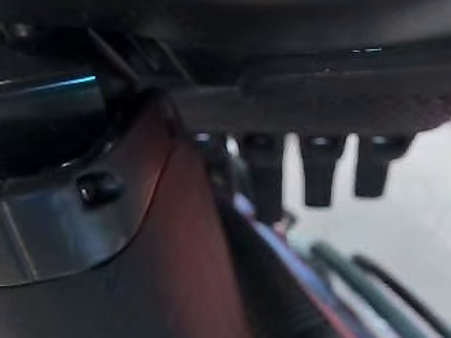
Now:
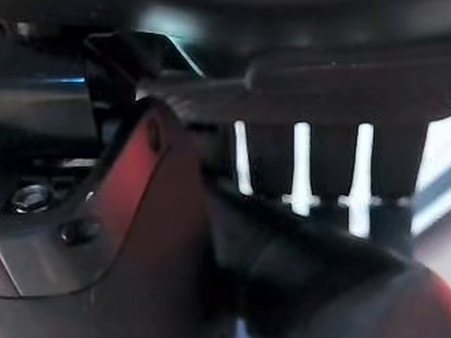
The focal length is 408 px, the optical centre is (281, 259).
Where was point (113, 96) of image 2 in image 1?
on the gripper
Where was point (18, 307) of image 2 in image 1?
on the gripper
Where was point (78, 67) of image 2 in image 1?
on the gripper
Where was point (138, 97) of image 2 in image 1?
on the gripper
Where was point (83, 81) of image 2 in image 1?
on the gripper
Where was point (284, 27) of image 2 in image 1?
on the gripper
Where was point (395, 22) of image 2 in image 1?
on the gripper
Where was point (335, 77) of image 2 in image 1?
on the gripper
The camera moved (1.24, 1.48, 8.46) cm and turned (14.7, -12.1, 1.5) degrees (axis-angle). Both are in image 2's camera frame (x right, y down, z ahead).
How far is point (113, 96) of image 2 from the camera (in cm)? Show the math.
Match in image 1: it moves with the camera, so can't triangulate
Depth by eye ~ 6.1 cm
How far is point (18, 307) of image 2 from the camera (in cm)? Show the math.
Match in image 1: it moves with the camera, so can't triangulate
Depth by eye ~ 6.0 cm
